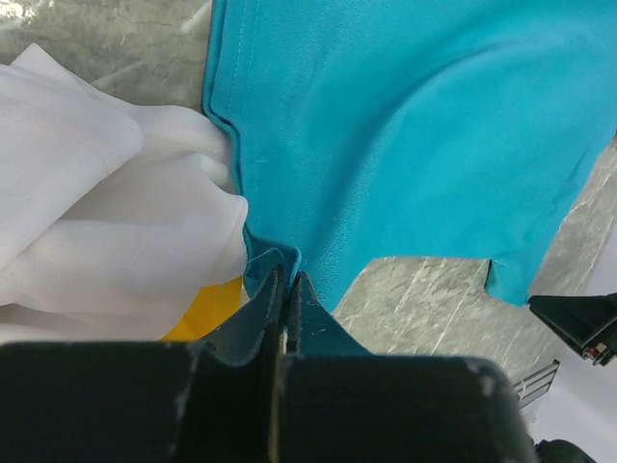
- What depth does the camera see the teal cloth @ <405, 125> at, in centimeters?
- 24.3 centimeters
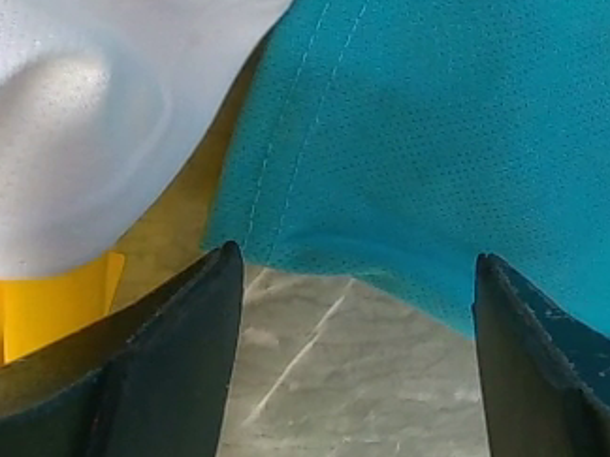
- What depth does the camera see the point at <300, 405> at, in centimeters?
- 20.2 centimeters
